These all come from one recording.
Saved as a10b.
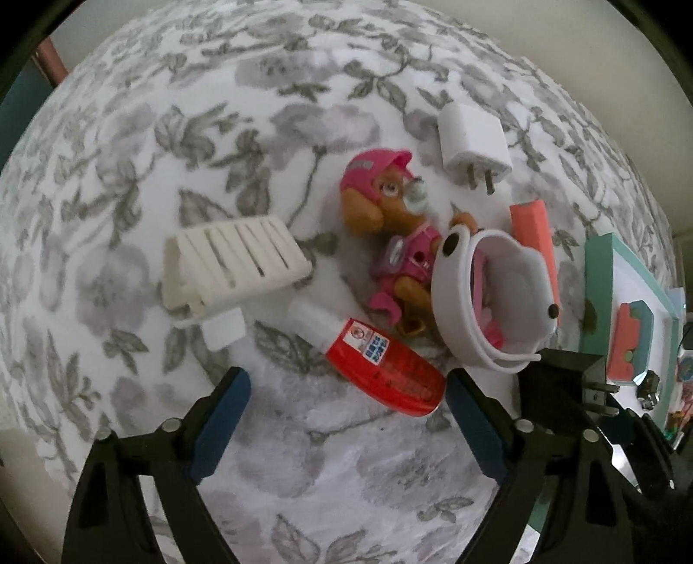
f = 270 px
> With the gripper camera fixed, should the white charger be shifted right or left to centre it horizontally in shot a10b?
left
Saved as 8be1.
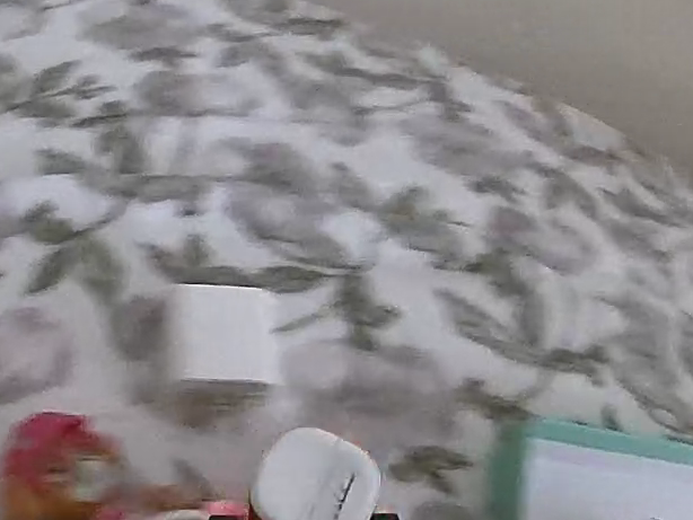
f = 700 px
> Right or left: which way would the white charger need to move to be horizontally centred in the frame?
right
